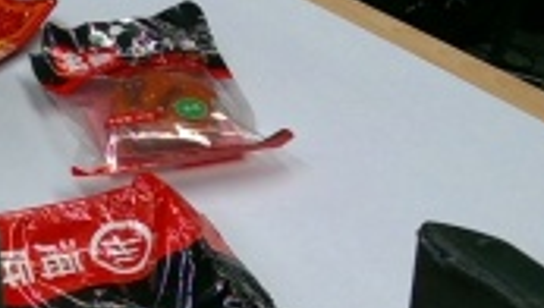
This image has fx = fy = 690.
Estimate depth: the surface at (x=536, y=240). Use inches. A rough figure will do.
approx. 14in
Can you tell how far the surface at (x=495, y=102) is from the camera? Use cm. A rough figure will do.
approx. 46cm
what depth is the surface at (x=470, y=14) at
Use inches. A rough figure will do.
approx. 81in
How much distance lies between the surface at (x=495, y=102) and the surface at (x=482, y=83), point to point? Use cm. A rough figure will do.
approx. 5cm
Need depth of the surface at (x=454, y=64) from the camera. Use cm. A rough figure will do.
approx. 52cm
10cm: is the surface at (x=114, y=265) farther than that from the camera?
yes
